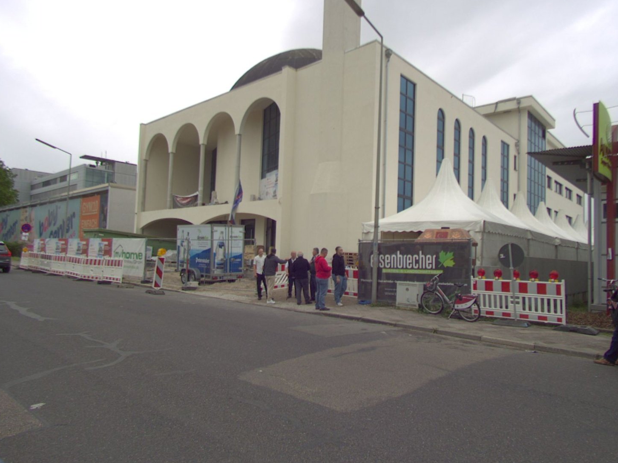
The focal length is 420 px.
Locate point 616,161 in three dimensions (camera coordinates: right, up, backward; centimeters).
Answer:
(847, 186, -1170)

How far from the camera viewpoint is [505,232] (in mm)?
15995

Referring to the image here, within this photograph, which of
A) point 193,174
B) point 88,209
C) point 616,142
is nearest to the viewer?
point 616,142

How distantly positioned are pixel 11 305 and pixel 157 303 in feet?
10.8

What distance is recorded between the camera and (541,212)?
2933 centimetres

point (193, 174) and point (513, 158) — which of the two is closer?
point (513, 158)

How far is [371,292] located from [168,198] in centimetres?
2845

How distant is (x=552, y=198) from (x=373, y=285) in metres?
40.4

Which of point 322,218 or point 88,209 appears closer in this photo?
point 322,218

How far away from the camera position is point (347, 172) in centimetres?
2141

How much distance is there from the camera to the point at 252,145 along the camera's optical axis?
1138 inches

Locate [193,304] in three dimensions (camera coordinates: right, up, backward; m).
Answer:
(-3.21, -1.99, -11.83)

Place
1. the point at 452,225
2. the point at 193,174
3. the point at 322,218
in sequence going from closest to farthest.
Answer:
1. the point at 452,225
2. the point at 322,218
3. the point at 193,174

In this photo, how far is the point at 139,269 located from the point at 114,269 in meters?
2.32

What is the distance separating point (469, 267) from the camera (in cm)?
1150

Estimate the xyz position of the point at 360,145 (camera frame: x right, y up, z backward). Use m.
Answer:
(2.52, 4.12, -20.97)

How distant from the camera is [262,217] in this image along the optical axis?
27.4 metres

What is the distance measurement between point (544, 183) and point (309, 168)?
95.2ft

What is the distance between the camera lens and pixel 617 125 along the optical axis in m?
11.8

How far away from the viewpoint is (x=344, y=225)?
21.2 m

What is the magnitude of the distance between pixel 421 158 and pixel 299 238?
26.8 feet

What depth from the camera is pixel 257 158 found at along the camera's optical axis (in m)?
28.6

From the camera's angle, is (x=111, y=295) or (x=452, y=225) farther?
(x=452, y=225)
